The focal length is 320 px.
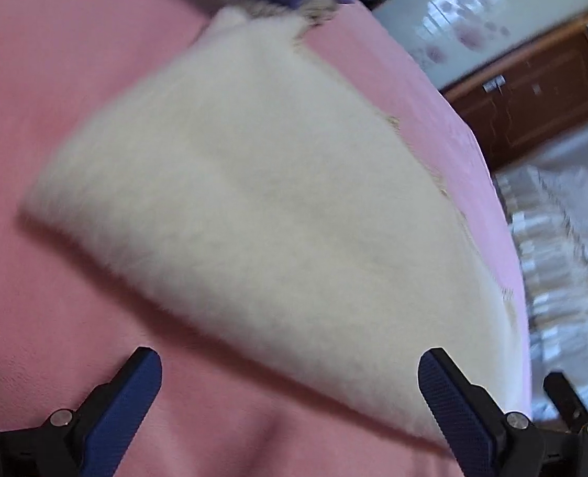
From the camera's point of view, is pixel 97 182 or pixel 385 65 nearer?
pixel 97 182

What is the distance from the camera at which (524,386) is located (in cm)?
47.7

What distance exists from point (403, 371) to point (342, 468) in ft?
0.238

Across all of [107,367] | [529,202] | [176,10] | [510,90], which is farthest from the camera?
[510,90]

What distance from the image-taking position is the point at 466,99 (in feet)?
7.669

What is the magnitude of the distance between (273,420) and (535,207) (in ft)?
6.073

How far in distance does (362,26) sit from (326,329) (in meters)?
0.892

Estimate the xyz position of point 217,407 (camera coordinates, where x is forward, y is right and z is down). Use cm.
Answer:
(11.1, -3.0, 6.6)

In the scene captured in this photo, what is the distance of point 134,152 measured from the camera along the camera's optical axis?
0.380ft

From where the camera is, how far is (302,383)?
5.61 inches

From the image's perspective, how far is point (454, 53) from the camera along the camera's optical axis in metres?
1.654

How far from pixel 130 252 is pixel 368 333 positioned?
0.424ft

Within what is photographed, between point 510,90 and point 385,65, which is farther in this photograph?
point 510,90

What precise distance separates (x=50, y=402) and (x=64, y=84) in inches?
5.65

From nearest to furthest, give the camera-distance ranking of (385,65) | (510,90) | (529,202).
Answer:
(385,65), (529,202), (510,90)

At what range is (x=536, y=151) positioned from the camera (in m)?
2.352

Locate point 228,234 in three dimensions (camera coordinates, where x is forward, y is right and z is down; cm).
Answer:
(13.6, -2.8, -0.2)

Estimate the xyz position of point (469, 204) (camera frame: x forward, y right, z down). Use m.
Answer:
(0.570, 0.347, -0.072)

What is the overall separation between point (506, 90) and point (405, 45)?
3.885 ft

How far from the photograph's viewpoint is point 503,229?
804 millimetres

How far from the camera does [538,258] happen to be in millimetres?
1184

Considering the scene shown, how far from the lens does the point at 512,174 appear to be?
1.721 meters

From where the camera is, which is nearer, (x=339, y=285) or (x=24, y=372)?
(x=24, y=372)
